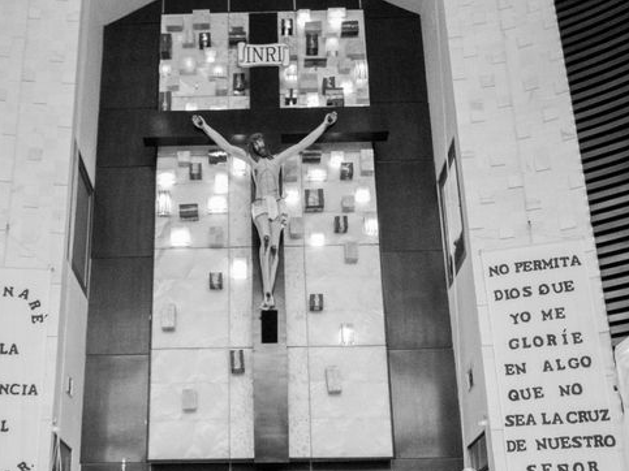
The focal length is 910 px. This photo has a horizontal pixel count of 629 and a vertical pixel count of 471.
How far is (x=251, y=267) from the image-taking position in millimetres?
8655

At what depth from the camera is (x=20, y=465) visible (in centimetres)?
653

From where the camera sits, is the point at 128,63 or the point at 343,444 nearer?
the point at 343,444

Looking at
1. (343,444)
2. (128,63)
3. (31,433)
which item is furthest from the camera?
(128,63)

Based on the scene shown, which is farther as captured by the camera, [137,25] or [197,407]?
[137,25]

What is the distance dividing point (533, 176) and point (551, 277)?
3.13ft

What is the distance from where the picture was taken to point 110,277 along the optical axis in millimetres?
8618

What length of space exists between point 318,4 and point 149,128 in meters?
2.40

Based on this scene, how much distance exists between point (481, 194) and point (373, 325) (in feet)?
5.62

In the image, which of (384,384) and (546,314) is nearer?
(546,314)

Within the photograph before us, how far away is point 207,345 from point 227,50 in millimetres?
3225

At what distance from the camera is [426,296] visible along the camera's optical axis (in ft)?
28.3

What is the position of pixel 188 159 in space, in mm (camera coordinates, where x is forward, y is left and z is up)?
(9060, 1259, 758)

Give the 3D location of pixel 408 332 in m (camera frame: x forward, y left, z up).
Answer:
(8.46, -0.87, -0.91)

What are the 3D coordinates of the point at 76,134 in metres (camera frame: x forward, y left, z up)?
(7.99, 2.10, 0.89)

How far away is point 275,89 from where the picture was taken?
31.0 feet

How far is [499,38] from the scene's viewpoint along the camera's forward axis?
8.17m

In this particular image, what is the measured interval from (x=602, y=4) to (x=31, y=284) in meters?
5.39

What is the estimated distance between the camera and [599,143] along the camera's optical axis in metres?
7.52

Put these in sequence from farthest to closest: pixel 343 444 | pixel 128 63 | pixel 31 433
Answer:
pixel 128 63
pixel 343 444
pixel 31 433

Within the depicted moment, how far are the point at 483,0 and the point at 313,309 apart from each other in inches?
128

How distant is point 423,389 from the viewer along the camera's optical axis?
8240mm

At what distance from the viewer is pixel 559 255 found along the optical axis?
708cm
